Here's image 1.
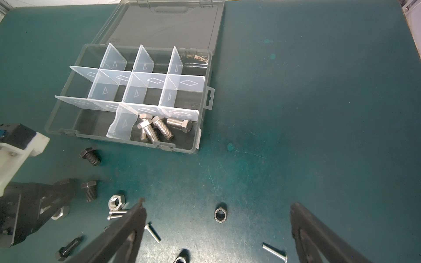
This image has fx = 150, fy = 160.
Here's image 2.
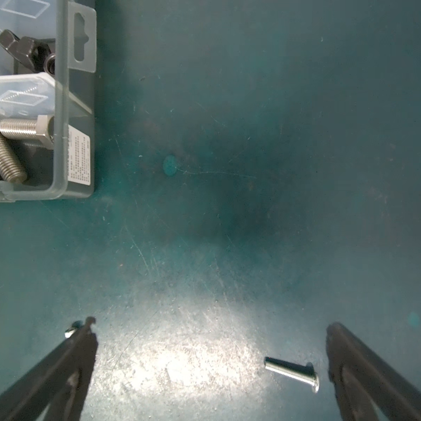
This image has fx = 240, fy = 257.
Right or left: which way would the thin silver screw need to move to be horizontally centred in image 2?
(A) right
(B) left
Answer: B
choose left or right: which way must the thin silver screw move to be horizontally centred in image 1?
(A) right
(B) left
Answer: B
